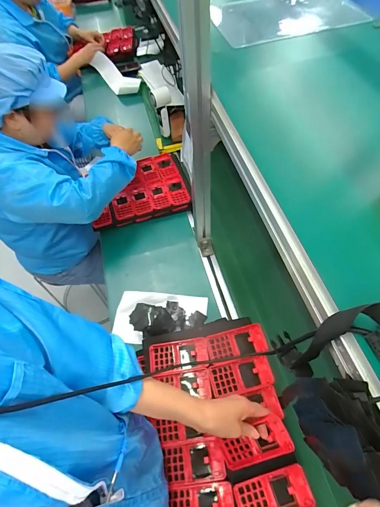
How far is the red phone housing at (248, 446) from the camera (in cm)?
51.2
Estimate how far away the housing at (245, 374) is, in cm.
59.5
